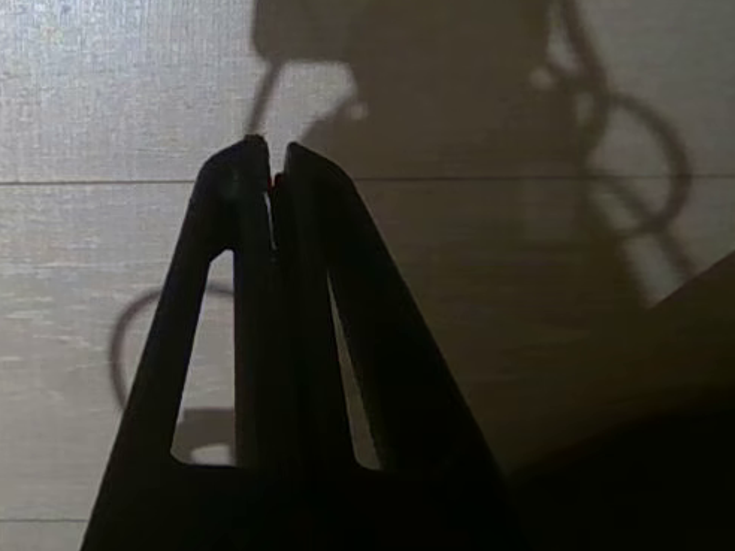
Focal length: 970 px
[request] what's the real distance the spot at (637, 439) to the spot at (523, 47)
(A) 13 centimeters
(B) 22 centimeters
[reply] (B)
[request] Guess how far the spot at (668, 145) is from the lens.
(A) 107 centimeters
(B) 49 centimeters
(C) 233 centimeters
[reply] (B)
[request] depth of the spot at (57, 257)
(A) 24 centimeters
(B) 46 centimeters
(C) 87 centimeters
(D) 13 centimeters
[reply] (B)
